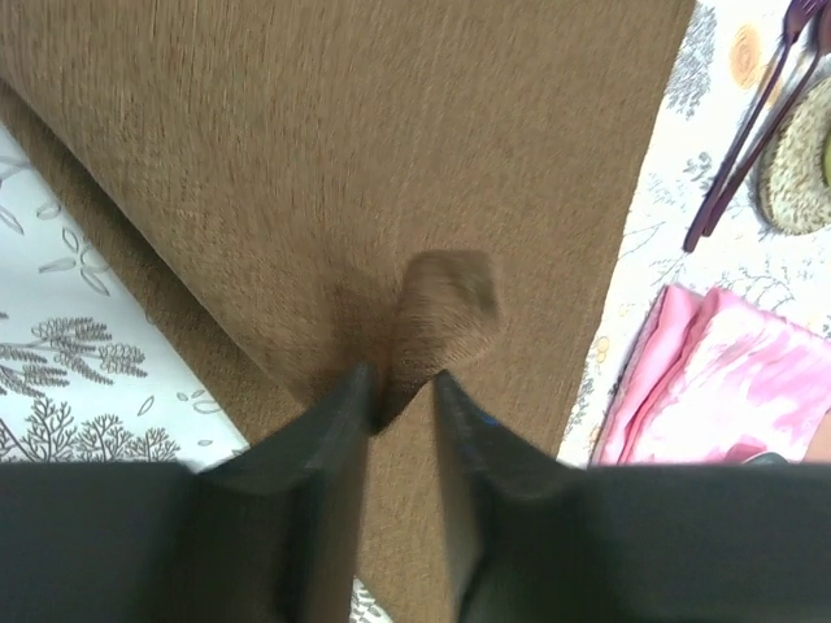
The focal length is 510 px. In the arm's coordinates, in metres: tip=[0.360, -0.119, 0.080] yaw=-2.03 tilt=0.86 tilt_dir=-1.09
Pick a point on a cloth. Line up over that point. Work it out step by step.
Cloth: pixel (725, 382)
Going straight down, the gripper lands at: (393, 374)
Error right in the image ≈ 0.329 m
Error up in the image ≈ -0.084 m
Image right, in the arm's axes = (cos(yaw), sin(yaw)) = (cos(-2.03), sin(-2.03)) = (-0.443, -0.896)
Image up, in the arm's axes = (-sin(yaw), cos(yaw)) = (0.896, -0.443)
Move = error right * image right + error up * image up = 0.329 * (-0.443, -0.896) + (-0.084) * (0.896, -0.443) = (-0.221, -0.258) m
New position = tip + move = (0.360, -0.119) + (-0.221, -0.258) = (0.139, -0.377) m
Distance to move = sqrt((-0.221)^2 + (-0.258)^2) = 0.340 m
Lined up already (within 0.02 m)? 0.340 >= 0.02, so no
